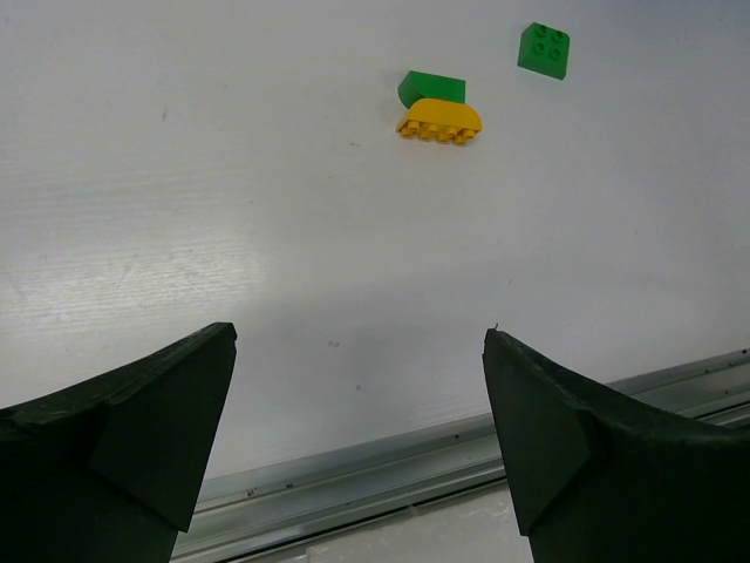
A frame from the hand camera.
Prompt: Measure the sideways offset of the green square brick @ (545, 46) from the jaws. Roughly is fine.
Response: 15 cm right to line up with the green square brick @ (545, 46).

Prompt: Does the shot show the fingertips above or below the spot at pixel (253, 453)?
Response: The fingertips appear above the spot at pixel (253, 453) in the shot.

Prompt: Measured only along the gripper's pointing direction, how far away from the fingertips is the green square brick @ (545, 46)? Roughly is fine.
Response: It's 33 cm.

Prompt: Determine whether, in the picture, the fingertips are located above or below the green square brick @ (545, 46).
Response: In the picture, the fingertips are below the green square brick @ (545, 46).

